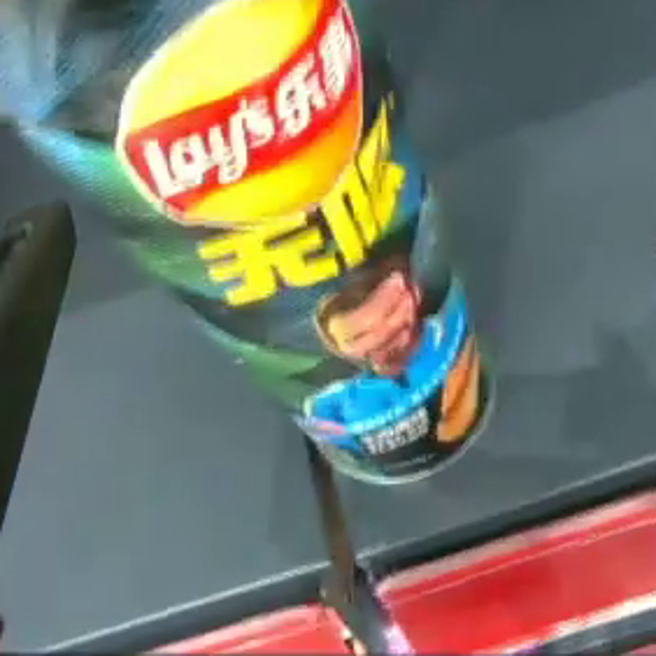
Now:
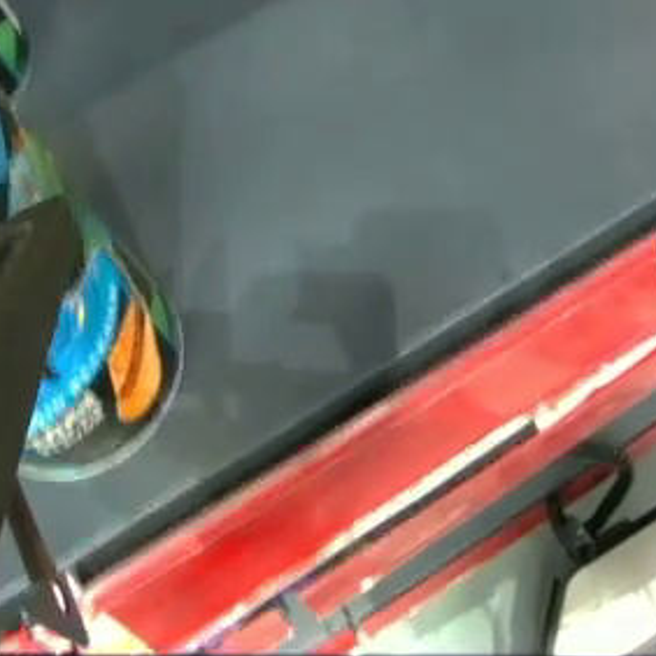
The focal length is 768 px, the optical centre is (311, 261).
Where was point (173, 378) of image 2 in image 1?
[481, 418]
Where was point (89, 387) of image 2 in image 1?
[426, 401]
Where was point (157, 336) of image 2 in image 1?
[480, 375]
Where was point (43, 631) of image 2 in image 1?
[334, 614]
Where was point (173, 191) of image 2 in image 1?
[502, 254]
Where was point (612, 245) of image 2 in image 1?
out of view
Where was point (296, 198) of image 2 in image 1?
[620, 278]
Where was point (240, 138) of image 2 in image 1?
[572, 216]
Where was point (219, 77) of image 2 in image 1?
[559, 159]
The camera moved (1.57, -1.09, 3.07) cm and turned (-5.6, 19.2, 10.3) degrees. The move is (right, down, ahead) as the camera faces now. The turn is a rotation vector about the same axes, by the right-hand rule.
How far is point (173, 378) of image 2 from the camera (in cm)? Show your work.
In image 1: (481, 418)
Lens distortion: small
Corrected for the turn = (481, 418) rotated by (5.6, -19.2, -10.3) degrees = (239, 329)
Shift in x = 239 - 173 = 66 px
Pixels from centre = 239 - 311 = -72 px
Depth = (focal length · move right - pixels from centre · move ahead) / shift = (768 · 1.57 - (-72) · 3.07) / 66 = (1205.76 - (-221.04)) / 66 = 1426.8 / 66 = 21.6 cm
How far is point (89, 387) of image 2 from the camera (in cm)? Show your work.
In image 1: (426, 401)
Lens distortion: small
Corrected for the turn = (426, 401) rotated by (5.6, -19.2, -10.3) degrees = (184, 325)
Shift in x = 184 - 89 = 95 px
Pixels from centre = 184 - 311 = -127 px
Depth = (focal length · move right - pixels from centre · move ahead) / shift = (768 · 1.57 - (-127) · 3.07) / 95 = (1205.76 - (-389.89)) / 95 = 1595.65 / 95 = 16.8 cm
